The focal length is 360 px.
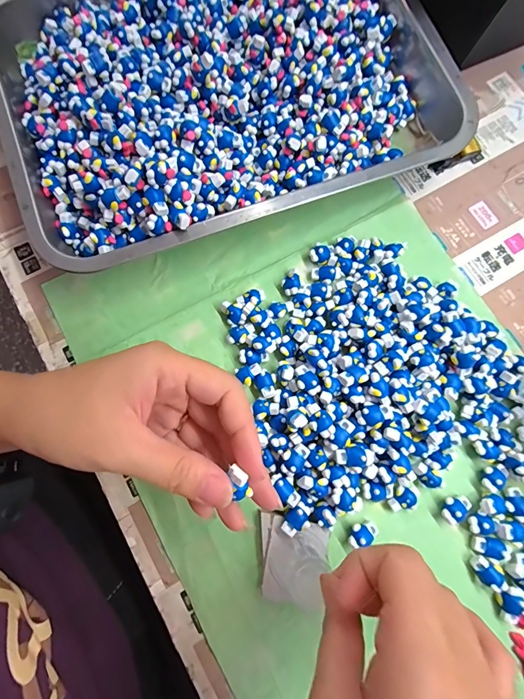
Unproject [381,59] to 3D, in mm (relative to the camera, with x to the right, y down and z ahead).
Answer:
(100, -248, 314)

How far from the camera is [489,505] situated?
0.874 feet

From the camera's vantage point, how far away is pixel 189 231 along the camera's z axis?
0.240 metres

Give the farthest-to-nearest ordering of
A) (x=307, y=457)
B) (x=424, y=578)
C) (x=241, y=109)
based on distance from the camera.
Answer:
(x=241, y=109) → (x=307, y=457) → (x=424, y=578)

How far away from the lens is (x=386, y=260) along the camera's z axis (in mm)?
294

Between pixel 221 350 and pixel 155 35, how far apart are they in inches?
10.03

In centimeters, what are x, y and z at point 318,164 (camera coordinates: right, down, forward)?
(4.2, -14.5, 28.3)

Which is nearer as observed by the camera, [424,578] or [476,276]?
[424,578]

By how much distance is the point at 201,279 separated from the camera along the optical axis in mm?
281

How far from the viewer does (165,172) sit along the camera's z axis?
0.216 metres

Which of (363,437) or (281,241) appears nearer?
(363,437)

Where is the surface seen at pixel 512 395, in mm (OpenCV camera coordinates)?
(177, 32, 284)

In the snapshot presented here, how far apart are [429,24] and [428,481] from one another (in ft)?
1.153

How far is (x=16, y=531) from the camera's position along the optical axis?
23.0 cm

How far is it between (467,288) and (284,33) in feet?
0.825

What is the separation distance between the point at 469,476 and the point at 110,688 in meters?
0.293

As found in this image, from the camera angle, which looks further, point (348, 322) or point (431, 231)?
point (431, 231)

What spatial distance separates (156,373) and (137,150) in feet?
0.535

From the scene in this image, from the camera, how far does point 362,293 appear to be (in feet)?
0.876

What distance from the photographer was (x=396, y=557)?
16.9cm

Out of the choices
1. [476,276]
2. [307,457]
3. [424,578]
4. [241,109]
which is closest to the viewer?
[424,578]

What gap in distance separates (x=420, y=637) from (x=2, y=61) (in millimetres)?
467

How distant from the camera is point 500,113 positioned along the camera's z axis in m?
0.345
